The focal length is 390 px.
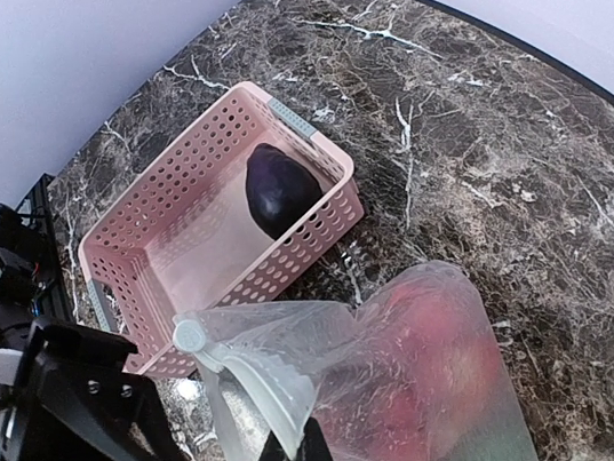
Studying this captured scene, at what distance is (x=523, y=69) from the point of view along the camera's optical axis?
0.397 m

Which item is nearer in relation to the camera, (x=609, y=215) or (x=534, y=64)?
(x=609, y=215)

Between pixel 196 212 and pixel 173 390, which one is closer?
pixel 173 390

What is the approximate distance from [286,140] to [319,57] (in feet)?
0.526

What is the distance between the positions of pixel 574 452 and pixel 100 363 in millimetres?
357

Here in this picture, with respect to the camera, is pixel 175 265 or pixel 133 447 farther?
pixel 175 265

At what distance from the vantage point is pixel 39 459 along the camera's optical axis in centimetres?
13.5

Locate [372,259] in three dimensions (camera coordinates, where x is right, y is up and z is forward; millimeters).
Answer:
(63, -28, 377)

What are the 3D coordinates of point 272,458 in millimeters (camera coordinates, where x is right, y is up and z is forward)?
(-7, -48, 72)

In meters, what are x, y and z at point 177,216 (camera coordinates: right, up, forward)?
(-0.168, 0.018, 0.493)

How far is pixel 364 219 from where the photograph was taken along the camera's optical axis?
397 millimetres

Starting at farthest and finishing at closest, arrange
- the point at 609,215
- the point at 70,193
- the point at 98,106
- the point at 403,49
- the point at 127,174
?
the point at 98,106
the point at 70,193
the point at 127,174
the point at 403,49
the point at 609,215

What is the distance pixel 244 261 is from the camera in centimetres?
42.7

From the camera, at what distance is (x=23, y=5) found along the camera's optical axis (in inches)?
18.97

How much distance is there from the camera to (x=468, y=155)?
0.382m

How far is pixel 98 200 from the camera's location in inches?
23.18

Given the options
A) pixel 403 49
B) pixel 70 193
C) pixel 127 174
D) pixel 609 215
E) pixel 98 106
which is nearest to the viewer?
pixel 609 215

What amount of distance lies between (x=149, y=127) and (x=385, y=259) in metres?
0.466

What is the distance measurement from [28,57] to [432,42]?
2.271ft

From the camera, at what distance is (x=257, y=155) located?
406mm

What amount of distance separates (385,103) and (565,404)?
0.373 m

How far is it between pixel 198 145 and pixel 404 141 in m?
0.241

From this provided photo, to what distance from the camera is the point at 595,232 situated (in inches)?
11.85
